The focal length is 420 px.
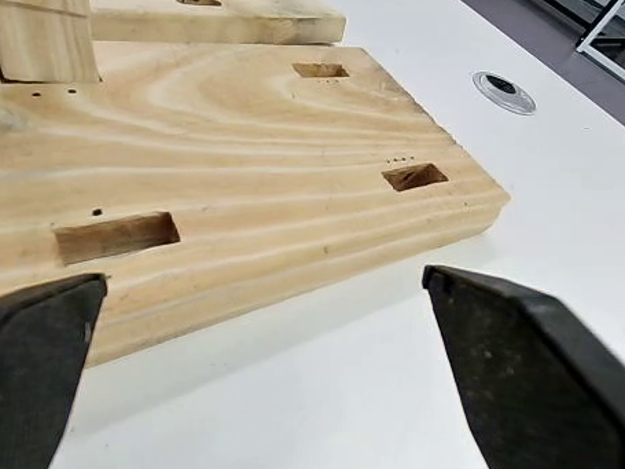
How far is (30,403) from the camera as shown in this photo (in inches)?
2.59

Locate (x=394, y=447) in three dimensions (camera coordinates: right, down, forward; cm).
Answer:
(2.8, 7.3, 14.7)

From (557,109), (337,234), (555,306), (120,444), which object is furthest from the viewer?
(557,109)

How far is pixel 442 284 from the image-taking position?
94 mm

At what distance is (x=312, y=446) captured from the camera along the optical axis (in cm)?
13.5

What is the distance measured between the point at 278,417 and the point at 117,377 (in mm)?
53

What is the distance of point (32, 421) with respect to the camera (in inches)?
2.61

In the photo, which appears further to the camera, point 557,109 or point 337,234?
point 557,109

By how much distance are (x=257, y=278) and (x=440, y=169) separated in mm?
115

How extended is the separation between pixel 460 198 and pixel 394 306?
60 mm

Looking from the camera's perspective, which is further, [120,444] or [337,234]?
[337,234]

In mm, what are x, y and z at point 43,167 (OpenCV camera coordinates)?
(-88, -22, 131)

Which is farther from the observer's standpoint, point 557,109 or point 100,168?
point 557,109

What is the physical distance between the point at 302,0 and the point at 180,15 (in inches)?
4.05

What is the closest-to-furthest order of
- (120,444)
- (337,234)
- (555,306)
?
1. (555,306)
2. (120,444)
3. (337,234)

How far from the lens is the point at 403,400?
0.159 m

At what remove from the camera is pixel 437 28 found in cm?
41.2

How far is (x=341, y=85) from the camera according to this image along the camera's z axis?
0.751ft

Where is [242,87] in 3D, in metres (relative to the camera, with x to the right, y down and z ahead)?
(-0.034, -0.070, 0.197)

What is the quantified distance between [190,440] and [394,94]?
0.668 feet

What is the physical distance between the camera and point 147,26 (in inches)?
8.48

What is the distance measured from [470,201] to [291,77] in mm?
108

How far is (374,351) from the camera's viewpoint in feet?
0.544
